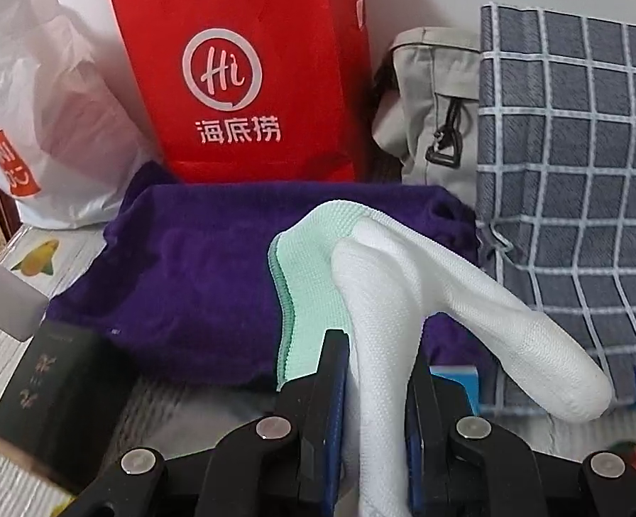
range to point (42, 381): 26.3 centimeters
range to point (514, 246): 31.9 centimeters
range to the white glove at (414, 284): 11.8 centimeters
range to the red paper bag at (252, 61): 36.2 centimeters
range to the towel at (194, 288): 39.2 centimeters
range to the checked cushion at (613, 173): 28.0 centimeters
